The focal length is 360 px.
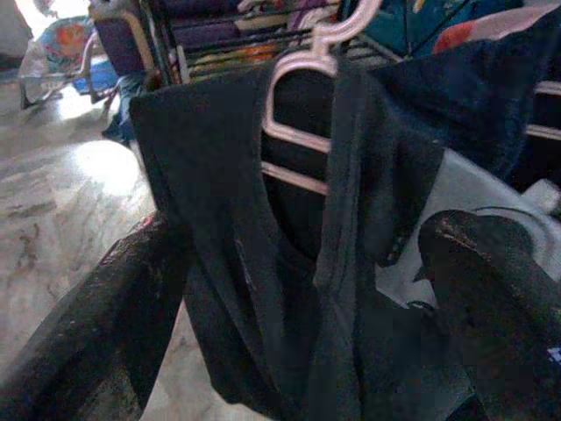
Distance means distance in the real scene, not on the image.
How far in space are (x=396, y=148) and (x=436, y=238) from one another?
0.316ft

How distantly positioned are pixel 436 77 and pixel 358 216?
14.9 cm

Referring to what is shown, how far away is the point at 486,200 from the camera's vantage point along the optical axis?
0.565ft

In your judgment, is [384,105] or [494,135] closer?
[384,105]

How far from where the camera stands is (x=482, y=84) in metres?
0.252

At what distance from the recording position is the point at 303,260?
250mm

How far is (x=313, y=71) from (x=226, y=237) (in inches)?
5.97

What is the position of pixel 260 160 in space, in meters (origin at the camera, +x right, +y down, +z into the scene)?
(-0.013, -0.032, 0.230)

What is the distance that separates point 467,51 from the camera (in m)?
0.253

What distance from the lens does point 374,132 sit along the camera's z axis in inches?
6.79

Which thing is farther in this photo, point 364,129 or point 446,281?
point 364,129

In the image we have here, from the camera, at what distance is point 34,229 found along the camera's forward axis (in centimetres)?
116.3

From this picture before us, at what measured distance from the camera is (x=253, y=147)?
227 millimetres

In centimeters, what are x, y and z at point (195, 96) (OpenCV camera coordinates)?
(-5.5, -7.4, 23.1)

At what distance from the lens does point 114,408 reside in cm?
6.3

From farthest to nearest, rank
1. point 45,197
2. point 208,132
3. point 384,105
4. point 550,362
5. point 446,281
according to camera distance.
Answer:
point 45,197
point 208,132
point 384,105
point 446,281
point 550,362

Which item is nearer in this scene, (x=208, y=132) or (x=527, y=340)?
(x=527, y=340)

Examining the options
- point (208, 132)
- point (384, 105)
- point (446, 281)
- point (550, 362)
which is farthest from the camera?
point (208, 132)

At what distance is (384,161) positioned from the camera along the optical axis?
0.580 ft

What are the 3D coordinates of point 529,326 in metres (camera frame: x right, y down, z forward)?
(0.043, 0.020, 0.061)

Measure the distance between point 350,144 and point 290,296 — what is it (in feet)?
0.488

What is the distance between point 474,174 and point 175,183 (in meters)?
0.207
